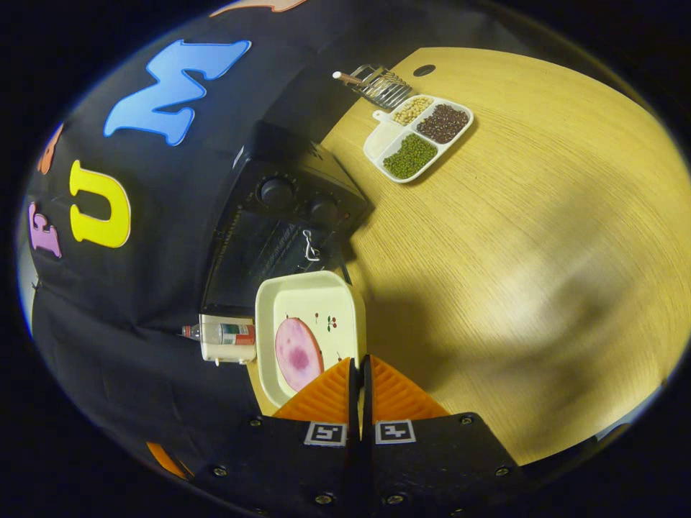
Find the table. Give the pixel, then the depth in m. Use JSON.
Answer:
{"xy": [529, 237], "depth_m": 0.159}

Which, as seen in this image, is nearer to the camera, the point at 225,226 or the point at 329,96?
the point at 225,226

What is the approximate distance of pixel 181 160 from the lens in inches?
18.89

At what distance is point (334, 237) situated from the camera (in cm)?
33.6

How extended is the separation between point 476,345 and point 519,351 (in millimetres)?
45

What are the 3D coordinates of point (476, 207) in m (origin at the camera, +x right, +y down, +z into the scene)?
(0.135, -0.062, 0.207)

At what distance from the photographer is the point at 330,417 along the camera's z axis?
7.5cm

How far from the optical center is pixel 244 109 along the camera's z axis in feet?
1.473

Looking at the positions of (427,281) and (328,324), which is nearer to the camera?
(328,324)

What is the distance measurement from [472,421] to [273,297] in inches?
8.56

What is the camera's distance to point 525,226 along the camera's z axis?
16.3 cm

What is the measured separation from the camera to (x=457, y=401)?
0.171 m

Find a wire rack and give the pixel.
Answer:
(378, 83)

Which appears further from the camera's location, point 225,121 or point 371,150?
point 225,121

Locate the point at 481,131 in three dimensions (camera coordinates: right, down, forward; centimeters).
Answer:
(16.3, -17.9, 20.3)

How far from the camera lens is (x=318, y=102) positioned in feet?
1.621

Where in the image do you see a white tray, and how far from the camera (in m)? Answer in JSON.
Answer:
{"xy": [312, 298], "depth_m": 0.194}

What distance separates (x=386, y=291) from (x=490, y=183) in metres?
0.191

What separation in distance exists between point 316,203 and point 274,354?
0.206m

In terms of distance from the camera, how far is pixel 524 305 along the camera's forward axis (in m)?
0.151
